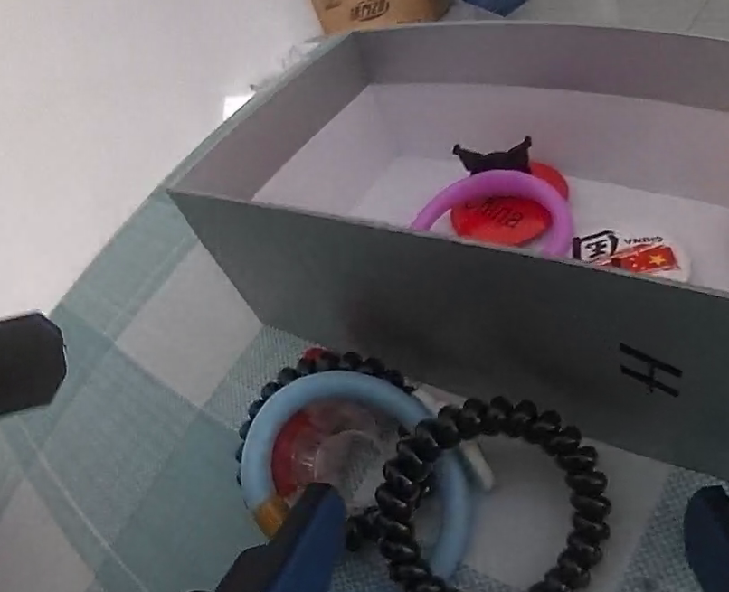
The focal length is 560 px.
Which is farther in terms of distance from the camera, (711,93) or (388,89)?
(388,89)

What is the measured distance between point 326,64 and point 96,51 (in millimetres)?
915

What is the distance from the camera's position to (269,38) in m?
1.120

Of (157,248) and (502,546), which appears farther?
(157,248)

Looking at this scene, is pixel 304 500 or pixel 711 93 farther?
pixel 711 93

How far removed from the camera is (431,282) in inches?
4.34

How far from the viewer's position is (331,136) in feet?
0.669

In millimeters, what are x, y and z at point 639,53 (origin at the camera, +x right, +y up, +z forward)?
(75, 73, 137)

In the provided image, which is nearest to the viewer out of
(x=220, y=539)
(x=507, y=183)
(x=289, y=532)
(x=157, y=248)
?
(x=289, y=532)

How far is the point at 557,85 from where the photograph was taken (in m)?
0.162

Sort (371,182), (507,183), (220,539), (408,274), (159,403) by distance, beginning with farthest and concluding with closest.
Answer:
(371,182), (159,403), (507,183), (220,539), (408,274)

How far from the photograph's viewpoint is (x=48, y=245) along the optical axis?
92.4cm

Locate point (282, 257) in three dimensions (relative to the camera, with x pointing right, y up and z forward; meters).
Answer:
(-0.021, 0.010, 0.143)

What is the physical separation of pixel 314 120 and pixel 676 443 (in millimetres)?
158

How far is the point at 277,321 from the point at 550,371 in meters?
0.103

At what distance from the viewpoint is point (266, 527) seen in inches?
4.60

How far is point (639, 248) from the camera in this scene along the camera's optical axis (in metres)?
0.148

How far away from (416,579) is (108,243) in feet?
0.839

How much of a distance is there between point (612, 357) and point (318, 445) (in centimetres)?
7.7

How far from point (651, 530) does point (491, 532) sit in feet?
0.123

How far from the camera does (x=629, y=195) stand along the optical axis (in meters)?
0.169

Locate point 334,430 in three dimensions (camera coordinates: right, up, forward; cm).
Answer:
(-0.8, -3.4, 13.9)

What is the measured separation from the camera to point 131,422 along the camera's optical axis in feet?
0.634
